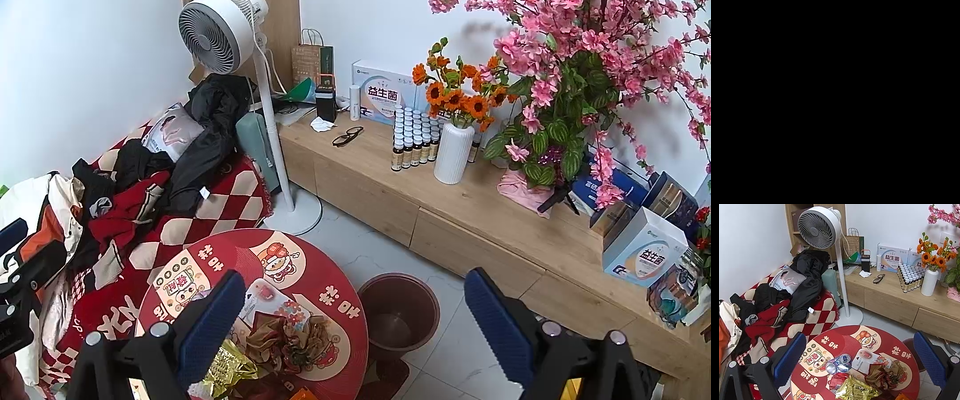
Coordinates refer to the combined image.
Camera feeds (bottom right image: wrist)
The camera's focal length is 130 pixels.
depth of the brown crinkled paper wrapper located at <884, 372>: 45.8 centimeters
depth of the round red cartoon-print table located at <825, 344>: 65.7 centimeters
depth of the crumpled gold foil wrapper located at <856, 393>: 39.3 centimeters
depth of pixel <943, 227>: 64.0 centimeters
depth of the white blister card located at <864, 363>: 54.6 centimeters
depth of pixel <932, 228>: 70.6 centimeters
